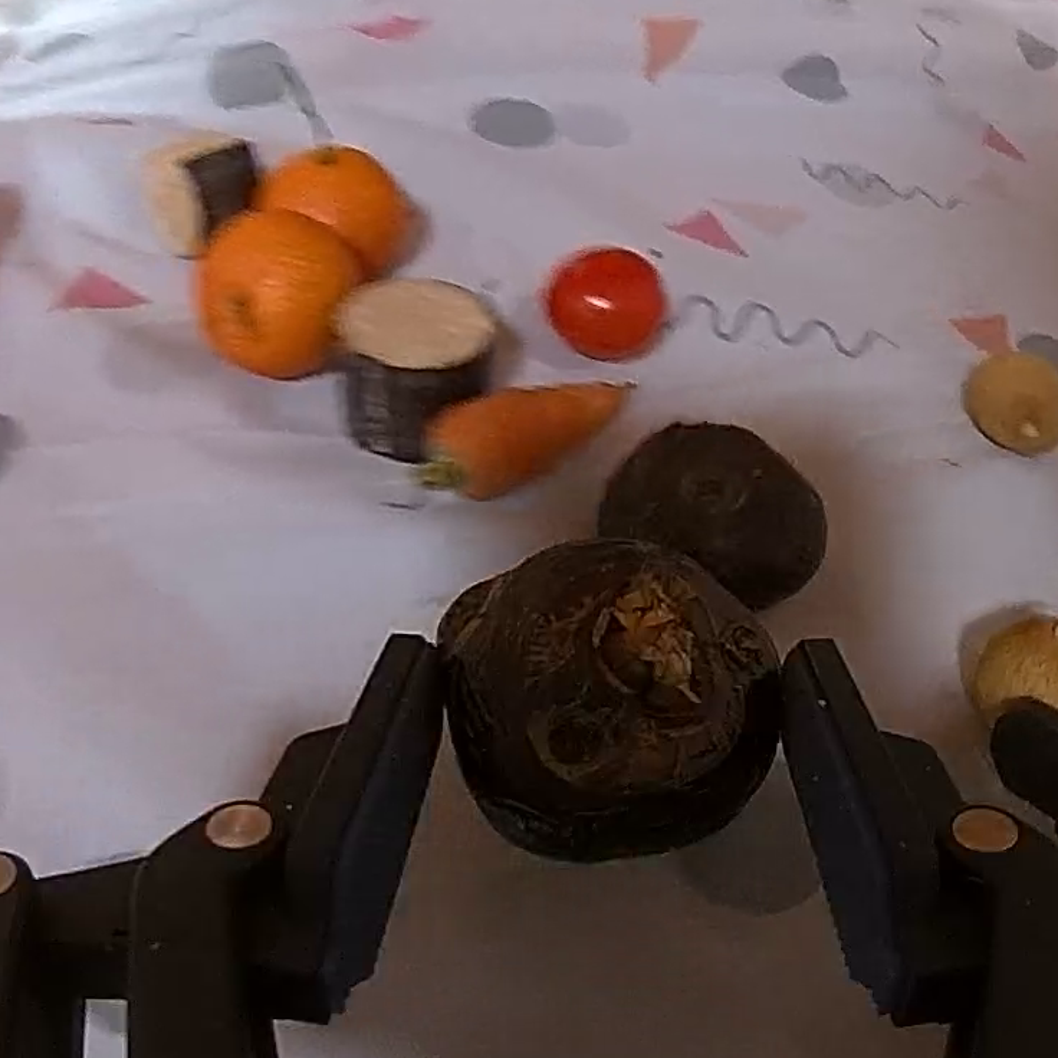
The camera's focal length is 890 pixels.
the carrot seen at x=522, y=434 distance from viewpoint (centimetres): 17.9
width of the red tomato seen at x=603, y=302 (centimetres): 3.0
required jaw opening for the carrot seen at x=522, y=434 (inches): 0.8
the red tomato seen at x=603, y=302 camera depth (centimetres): 21.3
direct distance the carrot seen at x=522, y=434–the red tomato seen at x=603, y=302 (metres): 0.049
